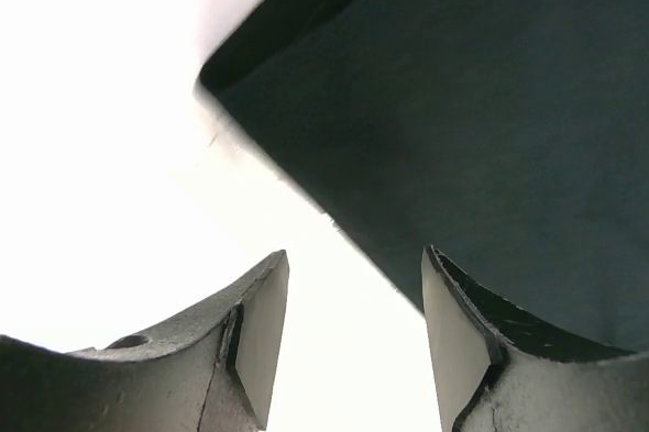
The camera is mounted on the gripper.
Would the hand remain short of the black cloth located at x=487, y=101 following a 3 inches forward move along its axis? no
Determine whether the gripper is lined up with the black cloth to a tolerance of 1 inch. no
